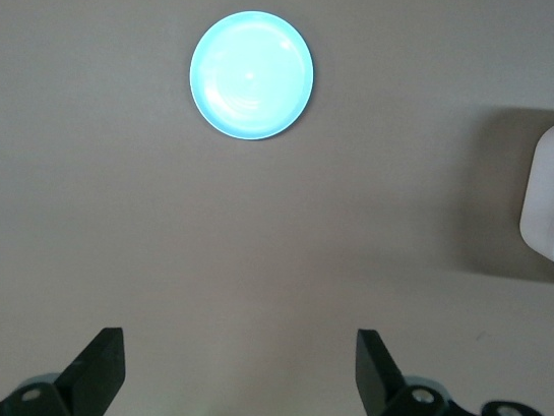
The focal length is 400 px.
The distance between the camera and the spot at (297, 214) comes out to sixty-three centimetres.
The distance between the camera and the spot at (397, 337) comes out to sixty-five centimetres.
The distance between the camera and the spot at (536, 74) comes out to fifty-seven centimetres.
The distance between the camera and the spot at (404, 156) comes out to sixty centimetres.
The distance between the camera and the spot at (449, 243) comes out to sixty-two centimetres.
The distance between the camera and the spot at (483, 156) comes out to sixty centimetres.
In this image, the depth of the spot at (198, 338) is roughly sixty-seven centimetres.
